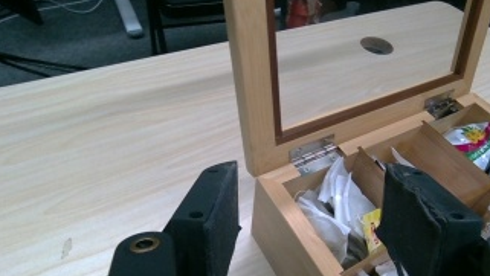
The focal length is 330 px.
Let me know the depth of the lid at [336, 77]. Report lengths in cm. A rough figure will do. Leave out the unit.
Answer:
23
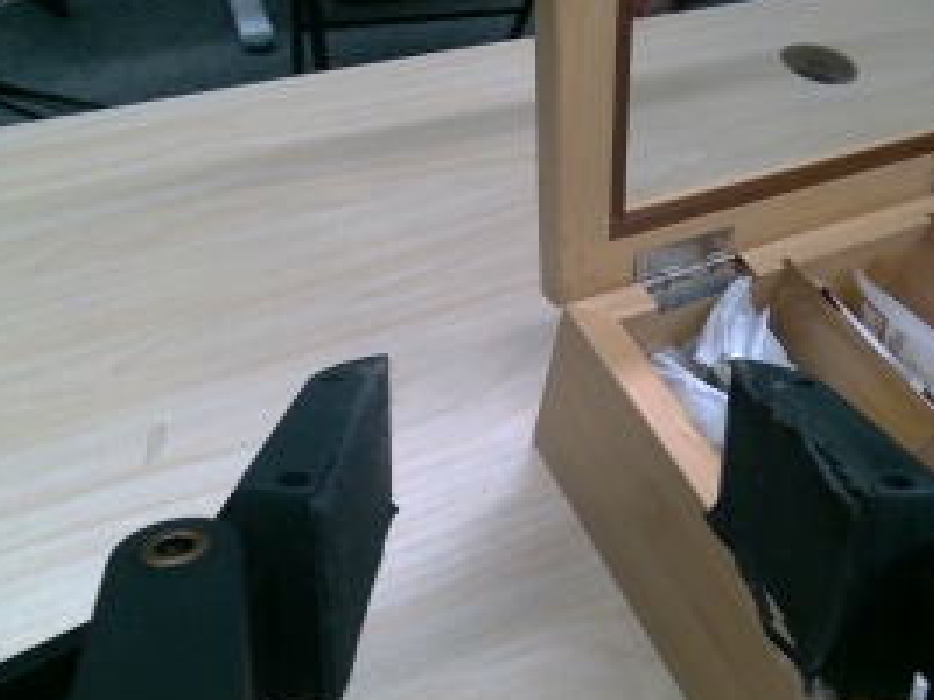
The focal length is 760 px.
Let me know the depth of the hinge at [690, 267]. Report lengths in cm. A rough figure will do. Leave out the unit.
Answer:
24
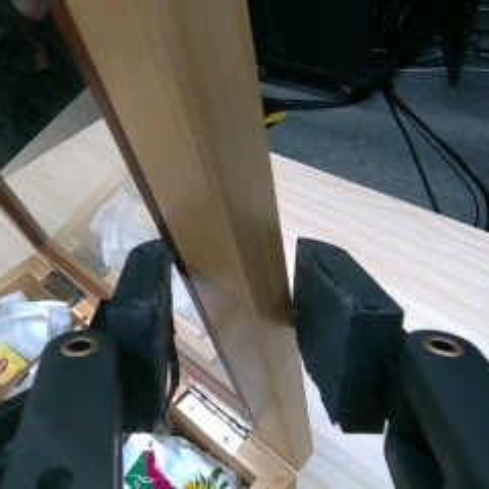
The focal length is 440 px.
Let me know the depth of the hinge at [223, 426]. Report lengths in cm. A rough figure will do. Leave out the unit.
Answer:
22
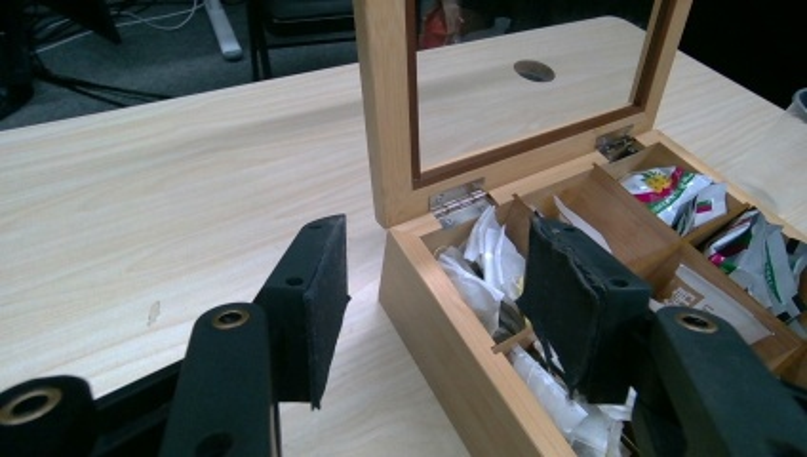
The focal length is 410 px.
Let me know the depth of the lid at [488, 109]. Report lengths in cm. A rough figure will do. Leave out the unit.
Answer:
23
